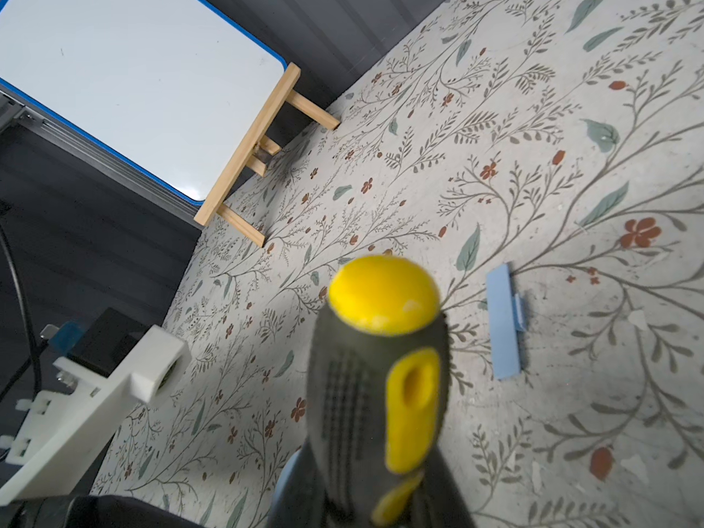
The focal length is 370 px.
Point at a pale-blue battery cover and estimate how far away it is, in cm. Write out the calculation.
Pixel: (504, 329)
Endpoints: (502, 264), (511, 376)
Apparent size = sqrt((511 - 502)**2 + (376 - 264)**2) = 112 px
Real size ~ 6.1 cm
Distance = focal length * real size / apparent size = 370 * 6.1 / 112 = 20.2 cm
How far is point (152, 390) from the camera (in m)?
0.181
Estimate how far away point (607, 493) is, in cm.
14.0
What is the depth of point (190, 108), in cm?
47.1
